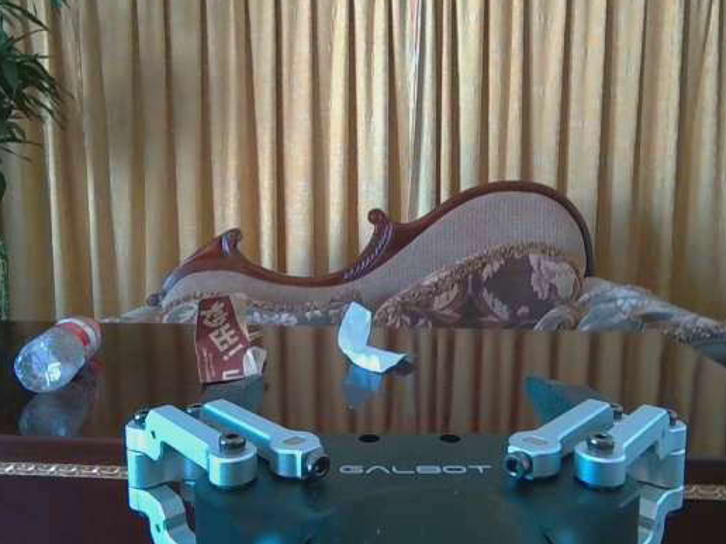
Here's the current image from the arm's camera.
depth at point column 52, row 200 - 268.9 centimetres
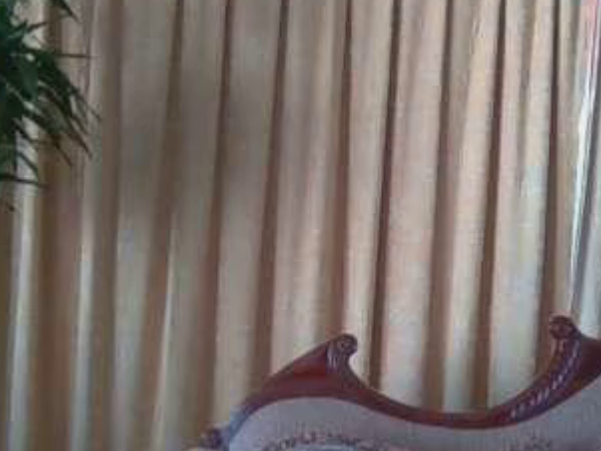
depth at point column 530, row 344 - 244.2 centimetres
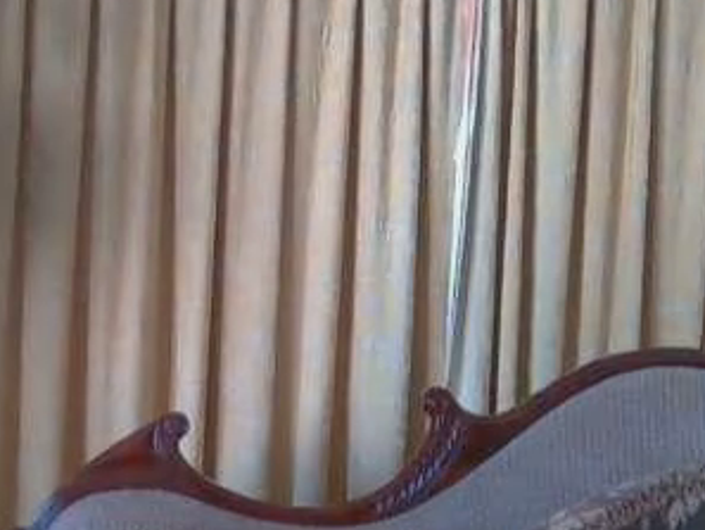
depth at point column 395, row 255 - 253.3 centimetres
